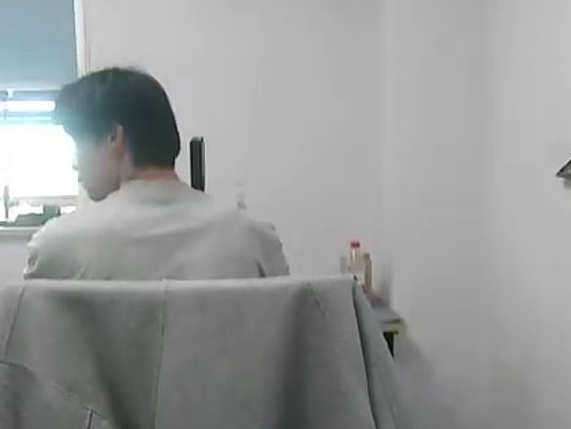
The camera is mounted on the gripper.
camera proximity the point at x=568, y=261 vs the point at x=223, y=111: the point at x=568, y=261
distance from camera to the point at x=142, y=18: 2.1 m
lens-to-point at x=286, y=148 distance: 2.1 m
